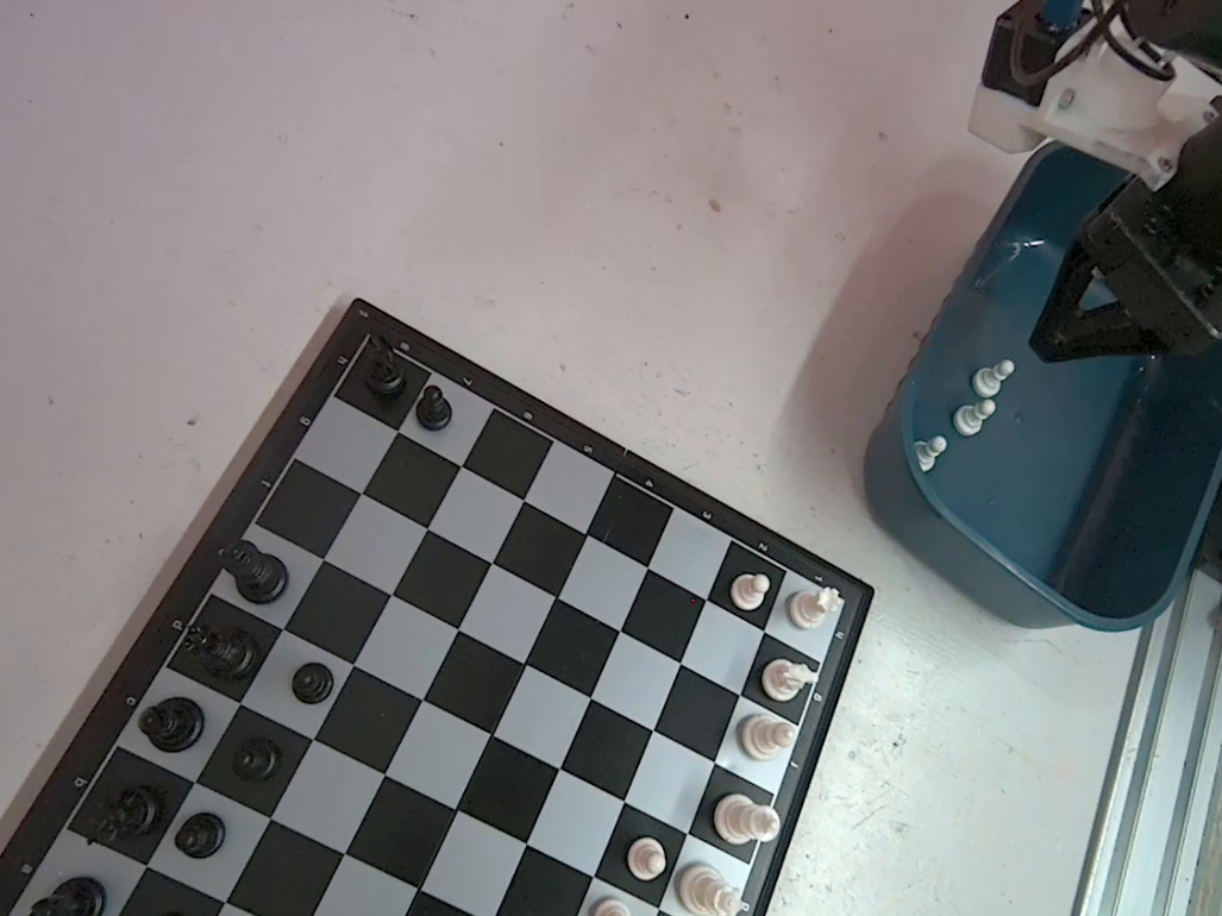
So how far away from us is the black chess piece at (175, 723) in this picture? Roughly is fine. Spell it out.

three hundred millimetres

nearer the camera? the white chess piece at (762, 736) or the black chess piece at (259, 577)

the black chess piece

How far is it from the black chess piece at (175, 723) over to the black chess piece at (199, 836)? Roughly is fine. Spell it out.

forty-one millimetres

